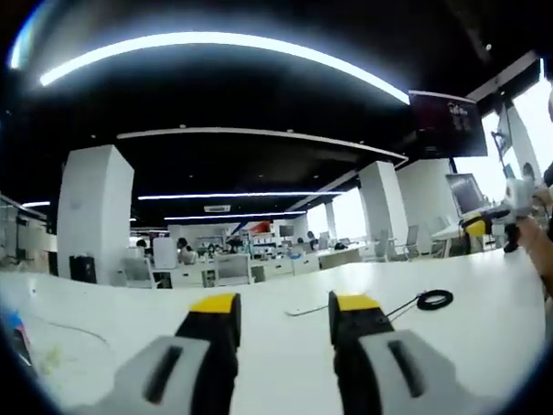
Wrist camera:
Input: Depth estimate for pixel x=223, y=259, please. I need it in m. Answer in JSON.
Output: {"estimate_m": 2.218}
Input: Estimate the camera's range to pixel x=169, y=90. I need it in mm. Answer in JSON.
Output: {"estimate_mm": 1769}
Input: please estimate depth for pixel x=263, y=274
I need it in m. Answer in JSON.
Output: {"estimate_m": 2.422}
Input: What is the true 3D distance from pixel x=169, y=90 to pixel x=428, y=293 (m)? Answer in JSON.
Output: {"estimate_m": 2.770}
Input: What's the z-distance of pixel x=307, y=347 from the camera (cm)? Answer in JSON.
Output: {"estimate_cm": 28.5}
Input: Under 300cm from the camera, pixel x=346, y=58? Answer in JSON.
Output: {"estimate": true}
